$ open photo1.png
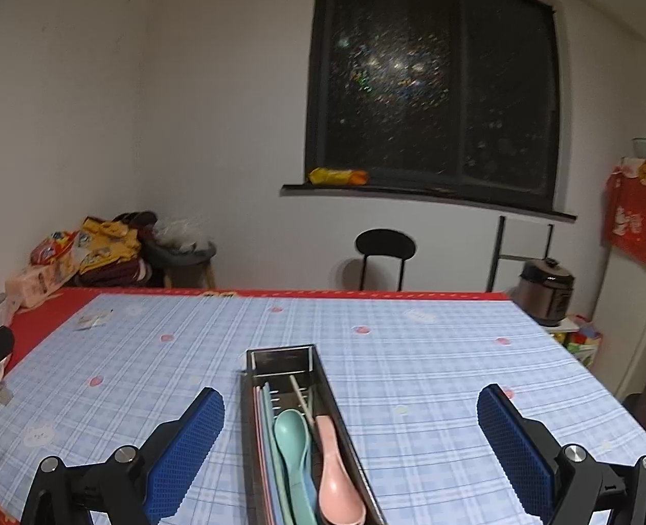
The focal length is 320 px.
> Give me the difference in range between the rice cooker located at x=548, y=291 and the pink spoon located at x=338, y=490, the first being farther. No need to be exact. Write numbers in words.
Eighty-nine centimetres.
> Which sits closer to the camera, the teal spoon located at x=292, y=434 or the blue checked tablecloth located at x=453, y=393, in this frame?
The teal spoon.
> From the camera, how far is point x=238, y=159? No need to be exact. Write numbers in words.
One hundred thirty-four centimetres.
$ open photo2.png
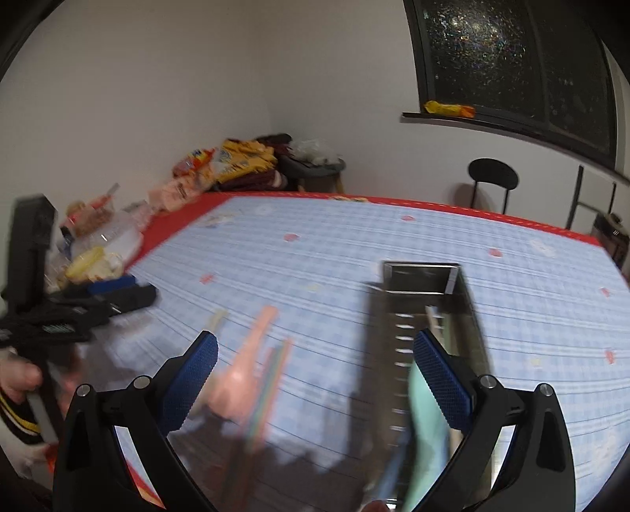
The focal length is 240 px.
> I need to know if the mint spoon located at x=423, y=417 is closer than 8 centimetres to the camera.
No.
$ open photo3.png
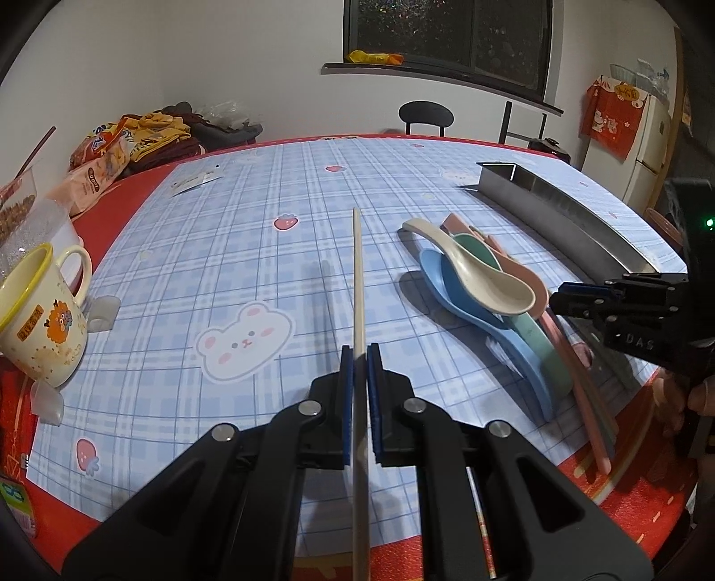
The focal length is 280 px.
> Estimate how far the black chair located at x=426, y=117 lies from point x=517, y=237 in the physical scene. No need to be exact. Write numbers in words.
One hundred five centimetres.
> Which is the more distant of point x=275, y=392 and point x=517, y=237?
Point x=517, y=237.
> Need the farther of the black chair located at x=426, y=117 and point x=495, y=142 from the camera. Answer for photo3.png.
Point x=495, y=142.
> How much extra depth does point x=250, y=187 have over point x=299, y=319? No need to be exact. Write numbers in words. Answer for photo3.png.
Sixteen centimetres.
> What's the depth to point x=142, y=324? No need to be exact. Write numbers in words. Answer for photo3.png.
Seventeen centimetres.
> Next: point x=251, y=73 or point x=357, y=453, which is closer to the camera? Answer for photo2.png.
Point x=357, y=453.
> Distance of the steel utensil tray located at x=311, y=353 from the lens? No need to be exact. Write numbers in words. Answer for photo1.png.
Forty-three centimetres.
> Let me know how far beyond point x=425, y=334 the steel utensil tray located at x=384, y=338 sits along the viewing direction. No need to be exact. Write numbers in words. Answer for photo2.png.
Twelve centimetres.
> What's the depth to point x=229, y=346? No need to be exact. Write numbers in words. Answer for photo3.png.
Sixteen centimetres.
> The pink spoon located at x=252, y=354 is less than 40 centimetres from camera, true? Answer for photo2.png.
Yes.
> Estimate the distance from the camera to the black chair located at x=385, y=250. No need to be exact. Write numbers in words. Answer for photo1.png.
One hundred twenty-six centimetres.
